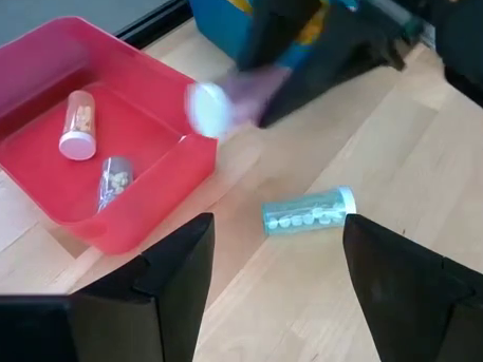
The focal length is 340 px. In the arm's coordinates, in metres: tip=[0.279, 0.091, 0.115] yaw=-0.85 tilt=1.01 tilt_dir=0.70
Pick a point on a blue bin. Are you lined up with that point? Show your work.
Blue bin: pixel (224, 22)
Going straight down, the gripper lands at: (260, 334)
Gap right in the picture ≈ -0.030 m
Gap up in the picture ≈ 0.270 m
Picture right, in the arm's axes = (cos(yaw), sin(yaw)) = (cos(-0.85), sin(-0.85)) = (0.660, -0.751)
Picture up, in the arm's axes = (-sin(yaw), cos(yaw)) = (0.751, 0.660)
Move = gap right × picture right + gap up × picture up = -0.030 × (0.660, -0.751) + 0.270 × (0.751, 0.660) = (0.183, 0.201) m
Goal = tip + move = (0.279, 0.091) + (0.183, 0.201) = (0.462, 0.292) m
Distance to move = √(0.183² + 0.201²) = 0.272 m
Lined up (within 0.02 m)? 0.272 ≥ 0.02, so no
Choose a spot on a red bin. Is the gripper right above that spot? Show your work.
Red bin: pixel (1, 97)
Going straight down, the gripper lands at: (260, 334)
Gap right in the picture ≈ -0.209 m
Gap up in the picture ≈ 0.170 m
Picture right, in the arm's axes = (cos(yaw), sin(yaw)) = (cos(-0.85), sin(-0.85)) = (0.660, -0.751)
Picture up, in the arm's axes = (-sin(yaw), cos(yaw)) = (0.751, 0.660)
Move = gap right × picture right + gap up × picture up = -0.209 × (0.660, -0.751) + 0.170 × (0.751, 0.660) = (-0.010, 0.269) m
Goal = tip + move = (0.279, 0.091) + (-0.010, 0.269) = (0.269, 0.360) m
Distance to move = √((-0.010)² + 0.269²) = 0.269 m
Lined up (within 0.02 m)? 0.269 ≥ 0.02, so no
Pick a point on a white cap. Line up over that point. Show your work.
White cap: pixel (76, 141)
Going straight down, the gripper lands at: (260, 334)
Gap right in the picture ≈ -0.145 m
Gap up in the picture ≈ 0.138 m
Picture right, in the arm's axes = (cos(yaw), sin(yaw)) = (cos(-0.85), sin(-0.85)) = (0.660, -0.751)
Picture up, in the arm's axes = (-sin(yaw), cos(yaw)) = (0.751, 0.660)
Move = gap right × picture right + gap up × picture up = -0.145 × (0.660, -0.751) + 0.138 × (0.751, 0.660) = (0.008, 0.200) m
Goal = tip + move = (0.279, 0.091) + (0.008, 0.200) = (0.287, 0.291) m
Distance to move = √(0.008² + 0.200²) = 0.200 m
Lined up already (within 0.02 m)? 0.200 ≥ 0.02, so no
